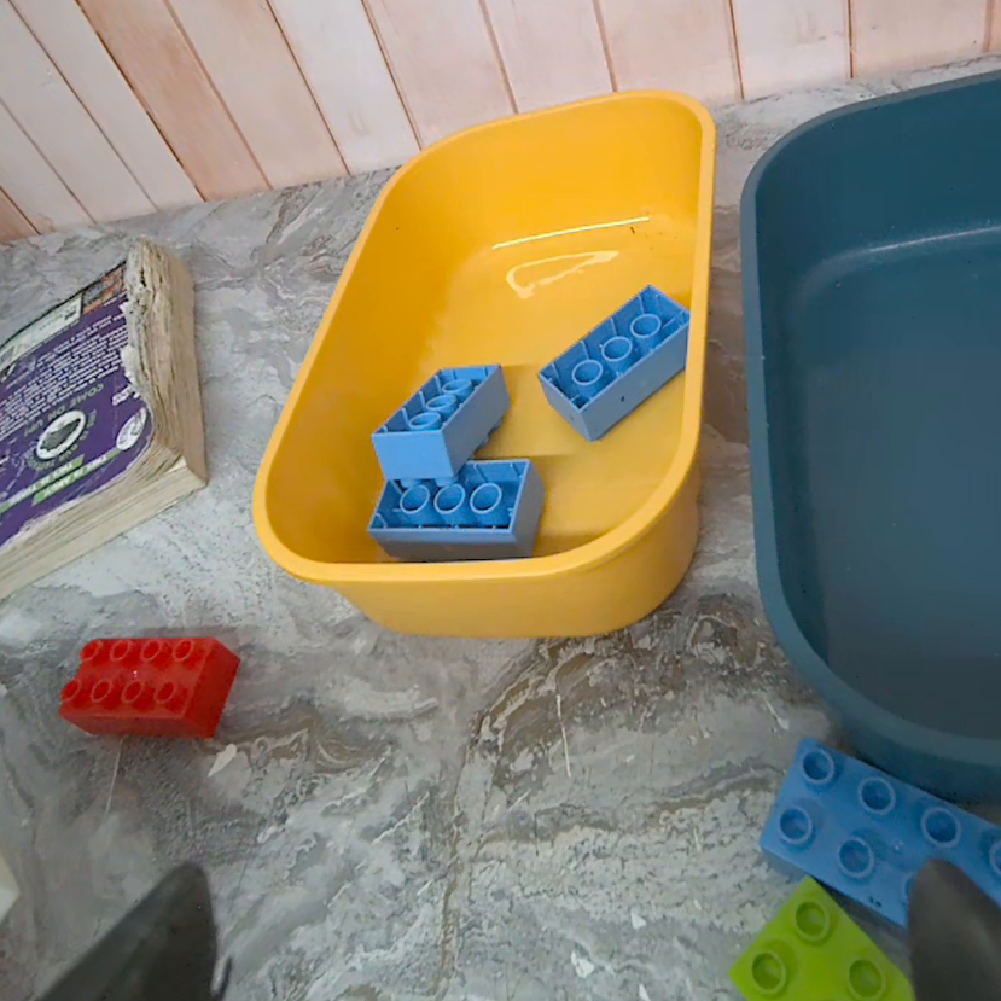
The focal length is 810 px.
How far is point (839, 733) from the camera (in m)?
0.25
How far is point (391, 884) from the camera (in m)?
0.26
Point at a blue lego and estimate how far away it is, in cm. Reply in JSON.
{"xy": [859, 828], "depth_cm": 21.3}
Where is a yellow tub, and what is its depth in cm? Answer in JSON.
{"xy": [553, 209], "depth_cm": 42.4}
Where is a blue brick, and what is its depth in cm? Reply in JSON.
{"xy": [457, 411], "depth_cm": 32.3}
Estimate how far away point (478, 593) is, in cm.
25.0
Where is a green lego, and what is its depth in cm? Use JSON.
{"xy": [826, 989], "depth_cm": 19.5}
